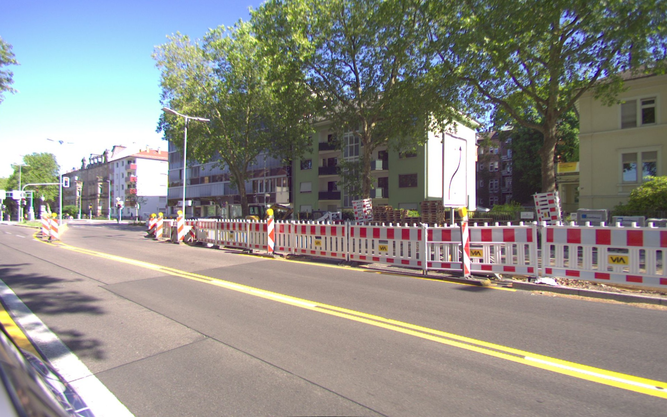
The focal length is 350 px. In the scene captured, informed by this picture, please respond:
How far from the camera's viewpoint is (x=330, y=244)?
2414 cm

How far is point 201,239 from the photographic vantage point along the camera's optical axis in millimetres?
14760

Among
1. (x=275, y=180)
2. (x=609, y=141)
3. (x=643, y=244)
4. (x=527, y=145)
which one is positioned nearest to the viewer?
(x=643, y=244)

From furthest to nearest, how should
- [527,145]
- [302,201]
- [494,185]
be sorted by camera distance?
1. [494,185]
2. [527,145]
3. [302,201]

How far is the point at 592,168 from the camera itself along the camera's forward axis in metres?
24.0

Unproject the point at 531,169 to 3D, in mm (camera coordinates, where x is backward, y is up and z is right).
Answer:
(-63002, 6662, 36915)

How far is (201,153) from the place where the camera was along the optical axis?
1538 inches

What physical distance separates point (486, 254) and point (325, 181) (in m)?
26.5

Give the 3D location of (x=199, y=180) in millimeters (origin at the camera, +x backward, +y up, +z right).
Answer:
(-57782, 4305, -21481)

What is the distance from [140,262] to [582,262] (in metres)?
16.3

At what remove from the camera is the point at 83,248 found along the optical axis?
1494cm

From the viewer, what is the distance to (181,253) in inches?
487

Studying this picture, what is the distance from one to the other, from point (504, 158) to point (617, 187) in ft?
184

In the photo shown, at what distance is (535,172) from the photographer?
56.1 m

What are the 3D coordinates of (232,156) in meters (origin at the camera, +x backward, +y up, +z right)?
(-36.15, 5.14, -10.04)

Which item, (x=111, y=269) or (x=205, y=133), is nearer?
(x=111, y=269)

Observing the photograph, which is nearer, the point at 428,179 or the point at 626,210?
the point at 626,210

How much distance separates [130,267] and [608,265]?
16.2 metres

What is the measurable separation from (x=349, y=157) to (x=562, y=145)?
38.7 m

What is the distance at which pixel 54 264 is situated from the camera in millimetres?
9973

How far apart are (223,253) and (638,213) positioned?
2129cm

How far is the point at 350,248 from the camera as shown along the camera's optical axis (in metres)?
20.4

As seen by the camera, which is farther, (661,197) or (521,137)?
(521,137)
